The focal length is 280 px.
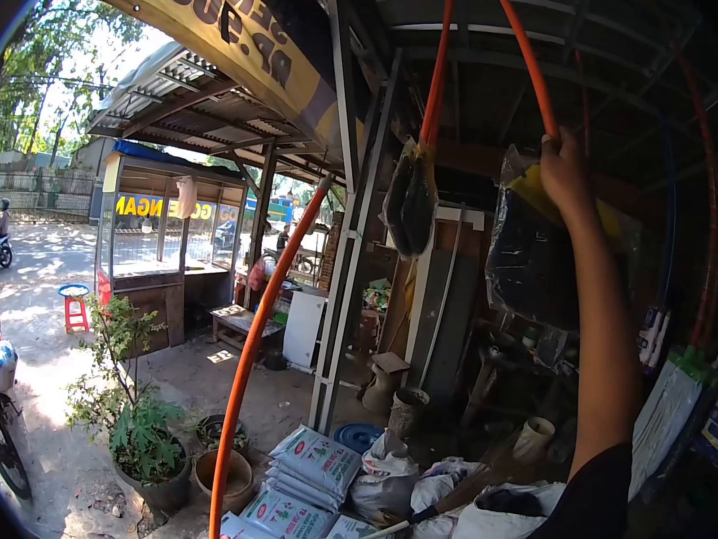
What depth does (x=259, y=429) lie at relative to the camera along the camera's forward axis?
184.2 cm

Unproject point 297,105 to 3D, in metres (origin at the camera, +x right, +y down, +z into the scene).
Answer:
(-0.228, -0.605, 0.876)

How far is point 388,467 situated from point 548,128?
134.8 cm

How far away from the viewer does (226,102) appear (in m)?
1.83

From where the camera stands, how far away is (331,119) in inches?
41.36

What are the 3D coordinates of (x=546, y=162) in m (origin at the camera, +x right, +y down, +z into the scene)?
(0.203, -0.118, 0.235)

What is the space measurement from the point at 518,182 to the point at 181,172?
315.2cm

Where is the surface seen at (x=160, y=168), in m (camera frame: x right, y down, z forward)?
(-2.069, -1.052, 2.191)

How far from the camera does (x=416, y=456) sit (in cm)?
194.2

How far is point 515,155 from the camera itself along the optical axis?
0.25 metres

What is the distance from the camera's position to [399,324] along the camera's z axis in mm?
2624

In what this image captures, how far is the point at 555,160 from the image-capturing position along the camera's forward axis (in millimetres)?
225

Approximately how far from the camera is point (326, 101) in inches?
38.19

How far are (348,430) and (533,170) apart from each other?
1785mm

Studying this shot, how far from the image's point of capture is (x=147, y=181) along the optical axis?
209.3 cm
